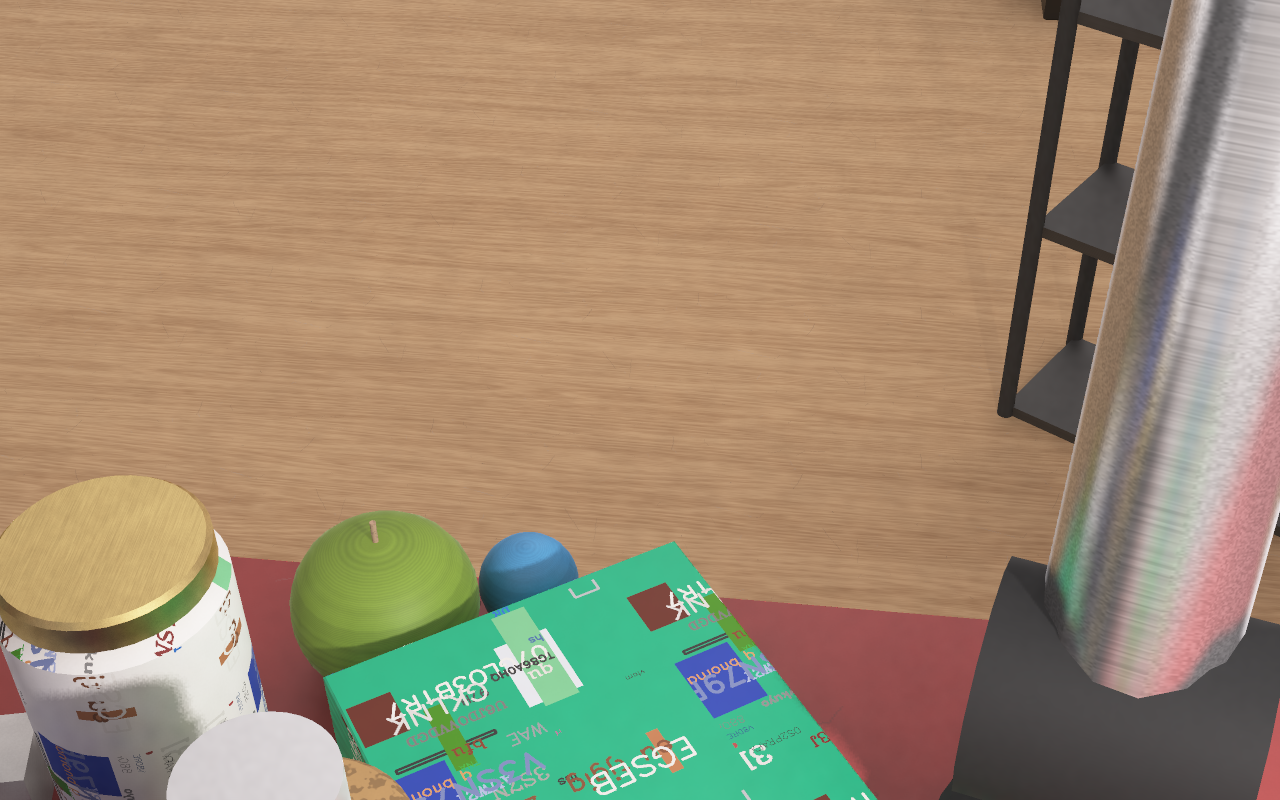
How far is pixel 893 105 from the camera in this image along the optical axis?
265.9 cm

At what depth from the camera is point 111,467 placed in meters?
2.01

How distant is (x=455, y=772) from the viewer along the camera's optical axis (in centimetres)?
58.4

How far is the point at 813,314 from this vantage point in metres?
2.23

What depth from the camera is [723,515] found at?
76.04 inches

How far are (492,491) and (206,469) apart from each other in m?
0.35

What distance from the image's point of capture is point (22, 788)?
62.0 cm

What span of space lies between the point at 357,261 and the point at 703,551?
755mm

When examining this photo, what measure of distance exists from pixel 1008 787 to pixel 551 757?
163 mm

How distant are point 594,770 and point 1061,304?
69.87 inches

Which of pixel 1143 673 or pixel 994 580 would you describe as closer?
pixel 1143 673

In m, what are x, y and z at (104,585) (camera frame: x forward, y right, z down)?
(0.561, -0.181, 0.063)

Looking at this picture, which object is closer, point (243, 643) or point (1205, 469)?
point (1205, 469)

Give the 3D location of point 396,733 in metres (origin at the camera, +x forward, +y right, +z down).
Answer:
(0.598, -0.088, 0.120)

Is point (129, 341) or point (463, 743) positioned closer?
point (463, 743)

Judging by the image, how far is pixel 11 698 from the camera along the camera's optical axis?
0.69m

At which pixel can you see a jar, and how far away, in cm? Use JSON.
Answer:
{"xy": [122, 633], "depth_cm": 55.3}

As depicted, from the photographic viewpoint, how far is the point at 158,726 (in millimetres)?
580
